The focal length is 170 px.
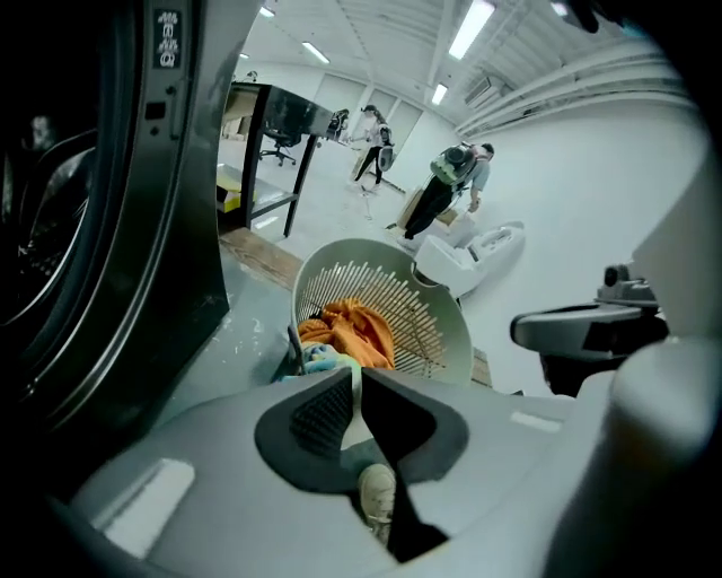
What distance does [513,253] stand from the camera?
111.7cm

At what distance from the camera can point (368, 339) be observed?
0.403 meters

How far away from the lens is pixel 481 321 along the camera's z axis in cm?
120.2

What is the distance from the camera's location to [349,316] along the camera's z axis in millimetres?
416

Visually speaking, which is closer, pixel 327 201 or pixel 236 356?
pixel 236 356

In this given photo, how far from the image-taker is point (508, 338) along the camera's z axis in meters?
0.903

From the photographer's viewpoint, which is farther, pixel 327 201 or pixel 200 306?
pixel 327 201

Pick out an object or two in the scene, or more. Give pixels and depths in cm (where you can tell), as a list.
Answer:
- garment [322, 360]
- white toilet [485, 242]: 129.8 cm

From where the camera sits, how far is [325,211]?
5.723 ft

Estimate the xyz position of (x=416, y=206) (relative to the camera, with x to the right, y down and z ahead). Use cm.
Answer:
(73.0, -97.4, 187.8)

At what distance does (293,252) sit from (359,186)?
2.605 metres

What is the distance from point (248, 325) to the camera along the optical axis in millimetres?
425

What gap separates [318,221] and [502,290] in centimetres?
172.1

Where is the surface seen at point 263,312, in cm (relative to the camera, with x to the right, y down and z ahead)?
(-27.8, 7.7, 47.0)

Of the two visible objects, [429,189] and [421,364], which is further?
[429,189]

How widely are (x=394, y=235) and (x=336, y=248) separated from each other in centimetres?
198.4

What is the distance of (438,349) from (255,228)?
1316mm

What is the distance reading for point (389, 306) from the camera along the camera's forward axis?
18.72 inches
